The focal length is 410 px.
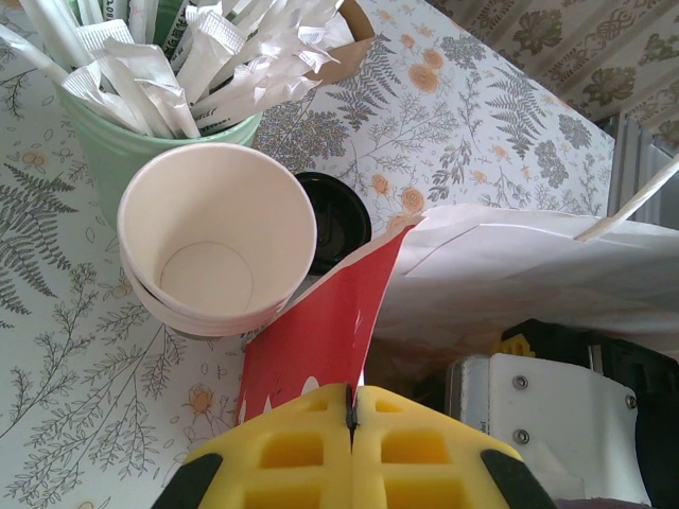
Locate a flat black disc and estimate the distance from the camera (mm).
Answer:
(340, 217), 379 mm

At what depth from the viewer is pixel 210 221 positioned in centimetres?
26.4

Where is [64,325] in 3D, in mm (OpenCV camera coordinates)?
(-196, 49, 288)

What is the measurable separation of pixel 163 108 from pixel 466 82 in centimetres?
46.9

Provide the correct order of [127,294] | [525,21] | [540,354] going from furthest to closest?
[525,21]
[127,294]
[540,354]

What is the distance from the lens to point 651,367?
19.6 cm

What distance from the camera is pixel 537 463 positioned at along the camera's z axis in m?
0.151

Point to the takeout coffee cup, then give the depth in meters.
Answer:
(219, 239), 0.288 meters

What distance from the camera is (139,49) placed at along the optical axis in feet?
0.419

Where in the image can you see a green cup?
[106,154]

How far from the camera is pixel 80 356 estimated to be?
0.285m

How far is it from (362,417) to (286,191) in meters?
0.159

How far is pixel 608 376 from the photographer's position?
18.7 centimetres

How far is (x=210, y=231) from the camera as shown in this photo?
27.8 centimetres

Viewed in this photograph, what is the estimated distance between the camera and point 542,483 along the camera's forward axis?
0.485 ft

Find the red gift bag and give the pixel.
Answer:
(318,328)

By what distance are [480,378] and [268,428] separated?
120 mm

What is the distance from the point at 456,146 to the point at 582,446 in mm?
392

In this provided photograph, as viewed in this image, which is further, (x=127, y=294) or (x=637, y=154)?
(x=637, y=154)

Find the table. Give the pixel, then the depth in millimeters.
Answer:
(476, 117), 521 millimeters

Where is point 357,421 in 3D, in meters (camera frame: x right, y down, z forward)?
(0.002, 0.029, 0.073)

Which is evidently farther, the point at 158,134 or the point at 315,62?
the point at 158,134
